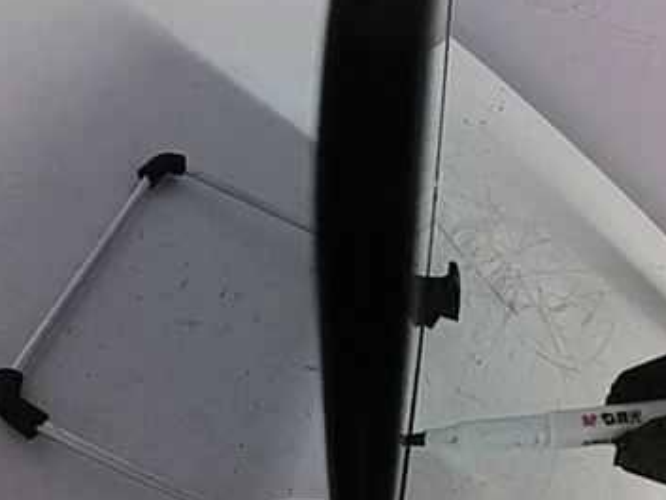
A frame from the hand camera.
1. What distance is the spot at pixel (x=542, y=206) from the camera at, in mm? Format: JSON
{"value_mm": 509}
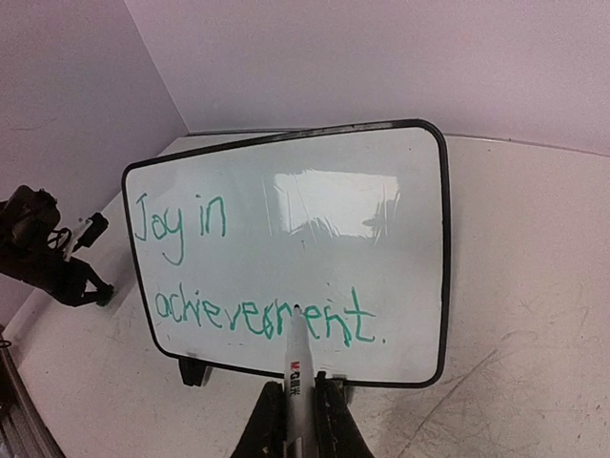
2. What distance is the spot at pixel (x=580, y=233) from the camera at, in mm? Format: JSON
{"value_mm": 303}
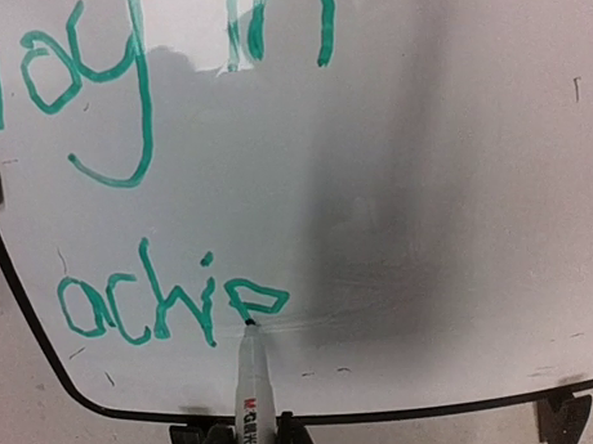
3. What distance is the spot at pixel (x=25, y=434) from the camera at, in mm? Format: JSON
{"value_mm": 191}
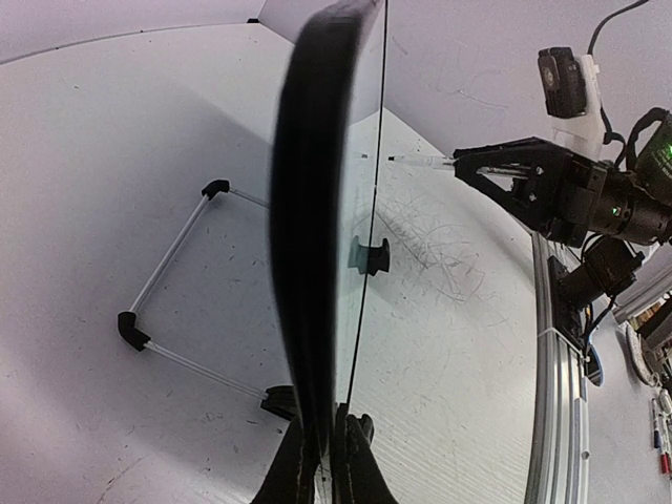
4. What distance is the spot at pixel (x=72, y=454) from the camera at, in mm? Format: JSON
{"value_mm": 131}
